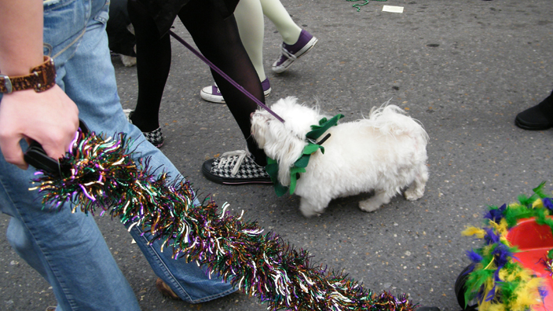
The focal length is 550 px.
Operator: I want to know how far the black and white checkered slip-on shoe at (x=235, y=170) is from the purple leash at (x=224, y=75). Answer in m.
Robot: 0.45
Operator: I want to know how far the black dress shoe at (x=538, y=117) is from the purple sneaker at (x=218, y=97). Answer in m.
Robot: 1.24
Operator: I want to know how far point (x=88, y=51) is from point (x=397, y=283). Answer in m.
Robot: 0.98
